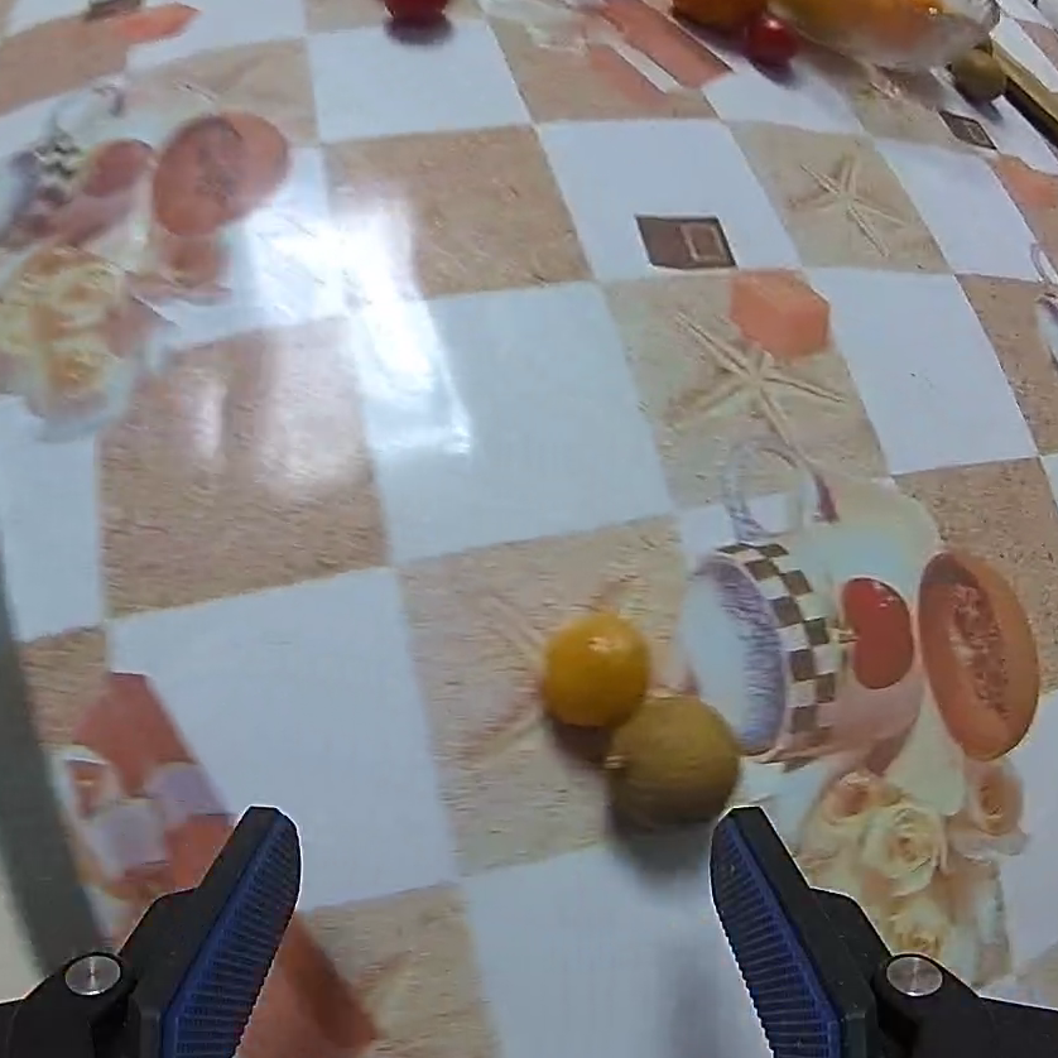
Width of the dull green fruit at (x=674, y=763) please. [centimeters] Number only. 2.5
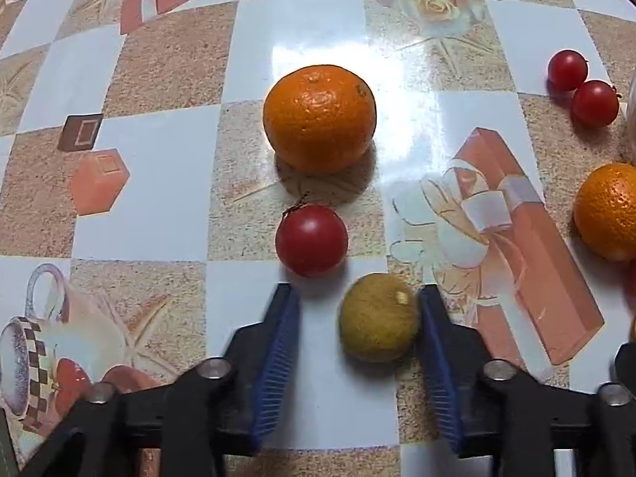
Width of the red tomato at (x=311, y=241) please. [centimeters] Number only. 2.3
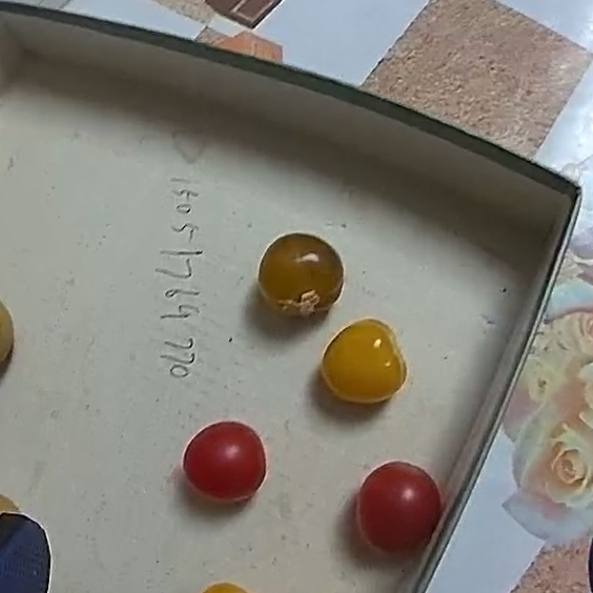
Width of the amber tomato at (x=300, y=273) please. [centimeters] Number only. 2.3
